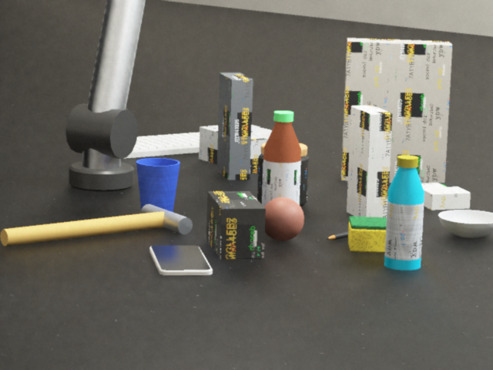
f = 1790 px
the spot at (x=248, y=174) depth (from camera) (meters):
3.21
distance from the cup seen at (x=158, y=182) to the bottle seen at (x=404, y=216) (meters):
0.47
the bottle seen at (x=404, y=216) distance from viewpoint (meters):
2.57
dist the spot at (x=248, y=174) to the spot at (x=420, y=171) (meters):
0.31
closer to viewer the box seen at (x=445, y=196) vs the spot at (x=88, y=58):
box seen at (x=445, y=196)
